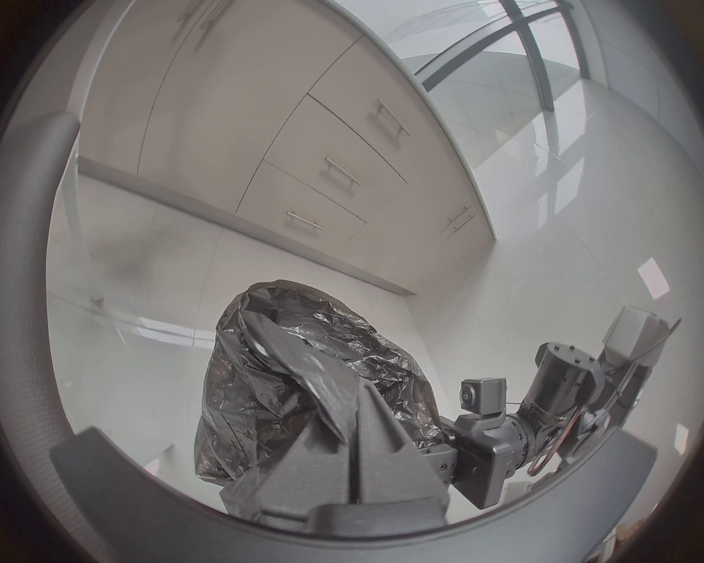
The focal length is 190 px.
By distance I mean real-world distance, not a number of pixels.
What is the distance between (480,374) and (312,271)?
3.703 feet

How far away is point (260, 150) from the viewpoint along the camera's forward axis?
1.456ft

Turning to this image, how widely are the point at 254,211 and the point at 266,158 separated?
197mm

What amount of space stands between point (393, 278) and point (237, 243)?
85.7cm

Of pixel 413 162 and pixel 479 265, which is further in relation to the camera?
pixel 479 265

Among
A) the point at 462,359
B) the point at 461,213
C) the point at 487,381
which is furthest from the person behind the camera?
the point at 462,359

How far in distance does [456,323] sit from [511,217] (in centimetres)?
80.1

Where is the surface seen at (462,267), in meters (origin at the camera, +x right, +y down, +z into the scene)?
(0.748, -0.106, 1.179)

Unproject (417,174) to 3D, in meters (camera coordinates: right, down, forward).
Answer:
(0.238, -0.398, 0.618)

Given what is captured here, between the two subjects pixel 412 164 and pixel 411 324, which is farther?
pixel 411 324

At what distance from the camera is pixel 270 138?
0.426m

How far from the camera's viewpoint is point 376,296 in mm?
1174

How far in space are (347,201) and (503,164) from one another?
136.9cm

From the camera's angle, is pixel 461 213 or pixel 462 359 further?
pixel 462 359

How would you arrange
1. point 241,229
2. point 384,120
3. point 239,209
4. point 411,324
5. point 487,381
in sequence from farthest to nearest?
point 411,324, point 241,229, point 239,209, point 384,120, point 487,381

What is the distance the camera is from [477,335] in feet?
3.285

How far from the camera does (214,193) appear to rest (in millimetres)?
497

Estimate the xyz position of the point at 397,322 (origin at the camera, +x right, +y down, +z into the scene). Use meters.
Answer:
(0.285, 0.247, 1.168)

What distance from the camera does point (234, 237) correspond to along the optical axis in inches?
26.30

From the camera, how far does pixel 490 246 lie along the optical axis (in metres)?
1.063

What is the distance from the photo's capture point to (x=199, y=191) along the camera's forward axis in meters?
0.475

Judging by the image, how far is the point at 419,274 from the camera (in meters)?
1.168

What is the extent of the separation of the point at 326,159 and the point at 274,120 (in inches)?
7.44
